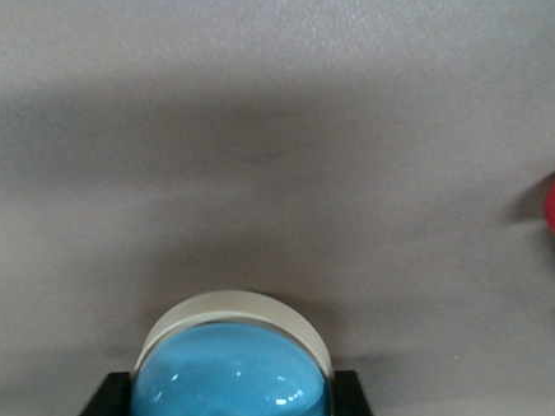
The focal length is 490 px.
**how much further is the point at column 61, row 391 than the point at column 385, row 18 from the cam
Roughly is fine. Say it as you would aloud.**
Four centimetres.

